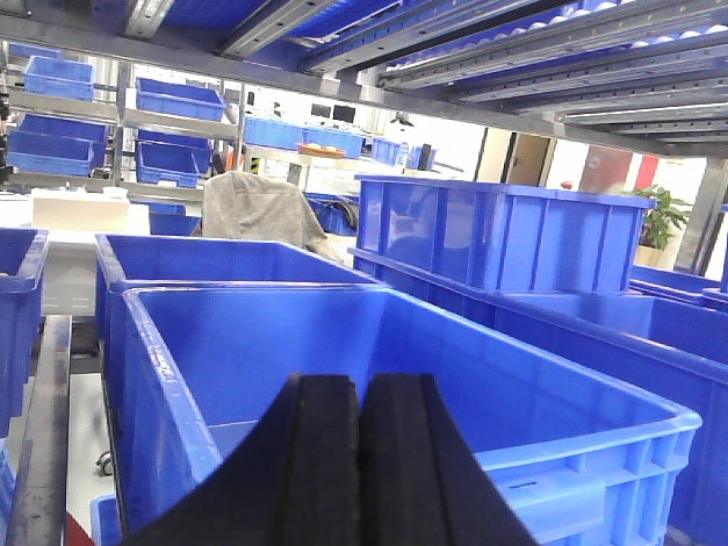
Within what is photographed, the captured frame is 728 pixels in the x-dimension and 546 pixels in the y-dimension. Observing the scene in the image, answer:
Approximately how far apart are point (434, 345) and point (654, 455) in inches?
11.38

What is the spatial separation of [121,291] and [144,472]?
195 mm

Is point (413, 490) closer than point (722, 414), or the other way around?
point (413, 490)

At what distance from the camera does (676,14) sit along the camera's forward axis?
657 mm

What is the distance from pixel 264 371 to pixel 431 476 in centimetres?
61.7

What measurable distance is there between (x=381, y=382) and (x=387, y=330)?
613mm

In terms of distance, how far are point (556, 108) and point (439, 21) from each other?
70.5cm

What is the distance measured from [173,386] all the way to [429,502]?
29.6 centimetres

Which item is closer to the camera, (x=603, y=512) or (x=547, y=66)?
(x=603, y=512)

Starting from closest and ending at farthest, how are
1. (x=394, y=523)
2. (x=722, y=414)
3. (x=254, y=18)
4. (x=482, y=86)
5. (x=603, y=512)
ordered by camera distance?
(x=394, y=523), (x=603, y=512), (x=722, y=414), (x=254, y=18), (x=482, y=86)

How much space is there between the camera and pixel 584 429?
45.5 centimetres

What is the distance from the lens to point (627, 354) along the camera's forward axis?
627 millimetres

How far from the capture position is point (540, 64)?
1049 millimetres

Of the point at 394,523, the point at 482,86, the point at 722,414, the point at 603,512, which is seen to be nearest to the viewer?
the point at 394,523

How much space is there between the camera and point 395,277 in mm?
1011

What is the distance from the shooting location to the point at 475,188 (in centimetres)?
85.5

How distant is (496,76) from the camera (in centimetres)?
118.4

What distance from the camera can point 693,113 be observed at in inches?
48.92

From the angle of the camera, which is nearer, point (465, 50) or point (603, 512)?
point (603, 512)

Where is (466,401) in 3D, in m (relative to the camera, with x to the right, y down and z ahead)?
(0.100, 0.125, 0.572)

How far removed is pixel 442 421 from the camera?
10.3cm

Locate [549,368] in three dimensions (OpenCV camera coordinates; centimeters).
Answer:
(15.9, 8.2, 50.1)

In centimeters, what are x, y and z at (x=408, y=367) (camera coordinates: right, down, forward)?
(4.9, 10.4, 64.0)
